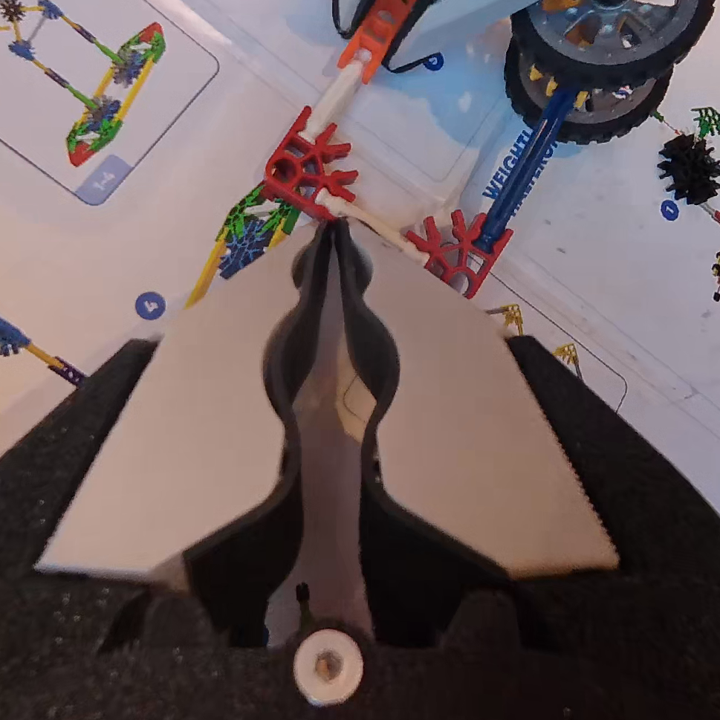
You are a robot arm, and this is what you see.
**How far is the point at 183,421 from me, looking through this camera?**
8.2 cm

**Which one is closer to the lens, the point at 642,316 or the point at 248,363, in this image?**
the point at 248,363

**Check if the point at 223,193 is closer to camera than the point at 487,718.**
nope

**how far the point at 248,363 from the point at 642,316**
13.7 cm

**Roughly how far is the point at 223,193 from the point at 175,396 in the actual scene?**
7.7 cm

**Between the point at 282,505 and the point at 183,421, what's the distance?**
2.0 cm

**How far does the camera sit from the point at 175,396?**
8.6 cm

